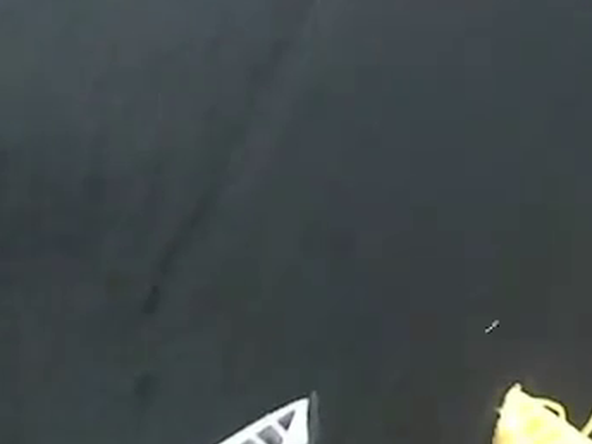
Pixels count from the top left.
Operator: Kindly provide the distance between the spot at x=295, y=26 and the spot at x=138, y=365. Give it in centimeters.
Robot: ~13.7 centimetres
Operator: distance camera the spot at x=104, y=305
Give it in centimeters.
Robot: 24.5 centimetres or so.
Operator: What's the spatial distance between the spot at x=105, y=417 and the spot at x=501, y=83? Give it in centimeters.
Robot: Somewhere around 18.7 centimetres.
Operator: Straight-line distance, the spot at x=104, y=305 to the spot at x=527, y=141? Give it in centimeters.
Robot: My estimate is 16.3 centimetres.
